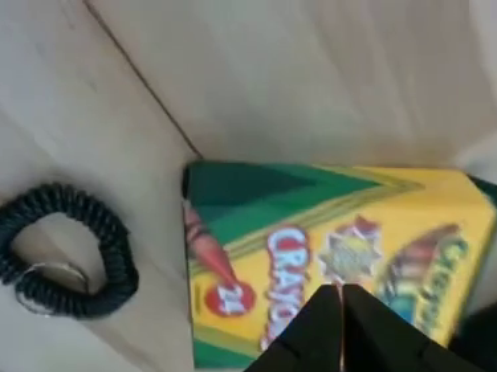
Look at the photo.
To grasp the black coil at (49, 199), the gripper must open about 2.0 inches.
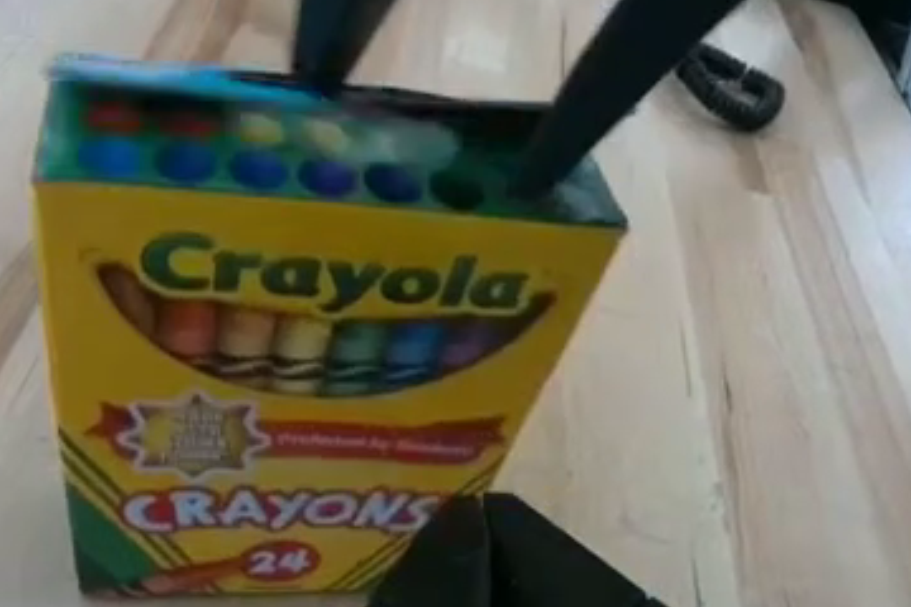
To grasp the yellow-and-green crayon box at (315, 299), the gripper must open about 2.7 inches.
